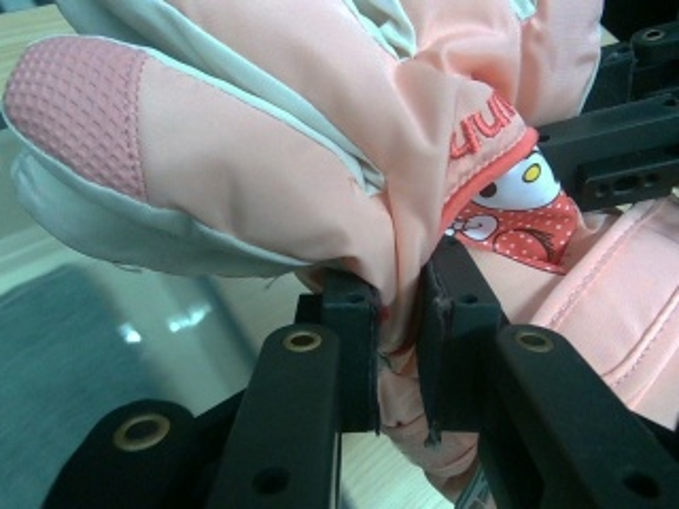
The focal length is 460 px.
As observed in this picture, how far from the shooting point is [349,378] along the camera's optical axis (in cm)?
7.9

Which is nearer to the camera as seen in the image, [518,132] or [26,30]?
[518,132]

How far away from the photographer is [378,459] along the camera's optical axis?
265mm

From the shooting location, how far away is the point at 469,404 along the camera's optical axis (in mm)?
77

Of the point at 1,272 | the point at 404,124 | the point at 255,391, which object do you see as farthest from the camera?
the point at 1,272

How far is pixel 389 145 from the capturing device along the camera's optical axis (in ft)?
0.263

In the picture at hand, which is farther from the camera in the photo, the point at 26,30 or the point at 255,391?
the point at 26,30

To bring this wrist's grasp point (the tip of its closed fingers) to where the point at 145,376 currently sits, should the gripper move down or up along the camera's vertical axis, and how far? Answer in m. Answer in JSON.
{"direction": "down", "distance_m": 0.061}

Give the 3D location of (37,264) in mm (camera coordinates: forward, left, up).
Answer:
(275, 180, -6)

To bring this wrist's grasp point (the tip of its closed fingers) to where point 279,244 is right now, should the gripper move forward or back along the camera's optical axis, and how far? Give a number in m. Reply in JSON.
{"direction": "back", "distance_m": 0.037}

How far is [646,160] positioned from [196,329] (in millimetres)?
248

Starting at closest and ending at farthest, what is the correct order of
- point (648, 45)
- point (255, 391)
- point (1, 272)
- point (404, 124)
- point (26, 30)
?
point (255, 391) < point (404, 124) < point (648, 45) < point (1, 272) < point (26, 30)

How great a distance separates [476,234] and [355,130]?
0.130 feet

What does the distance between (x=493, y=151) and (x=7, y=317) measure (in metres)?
0.281

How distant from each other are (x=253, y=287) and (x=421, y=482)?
154mm

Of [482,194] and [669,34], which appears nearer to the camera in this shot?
[482,194]

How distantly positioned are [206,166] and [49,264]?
10.26 inches

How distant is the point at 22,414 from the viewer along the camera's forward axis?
240 mm

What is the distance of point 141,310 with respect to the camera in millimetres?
276

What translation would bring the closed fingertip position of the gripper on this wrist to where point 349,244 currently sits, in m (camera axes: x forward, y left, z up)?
(-0.036, 0.010, 0.009)

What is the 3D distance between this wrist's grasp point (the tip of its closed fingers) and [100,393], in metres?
0.209

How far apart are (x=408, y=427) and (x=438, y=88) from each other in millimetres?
71

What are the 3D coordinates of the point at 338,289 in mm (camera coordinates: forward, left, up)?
(80, 0, -6)

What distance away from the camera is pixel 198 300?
0.286 metres

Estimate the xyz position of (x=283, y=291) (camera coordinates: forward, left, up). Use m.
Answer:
(0.299, 0.036, -0.024)

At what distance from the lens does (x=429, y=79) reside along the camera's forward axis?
3.17 inches

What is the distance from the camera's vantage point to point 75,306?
27.0cm
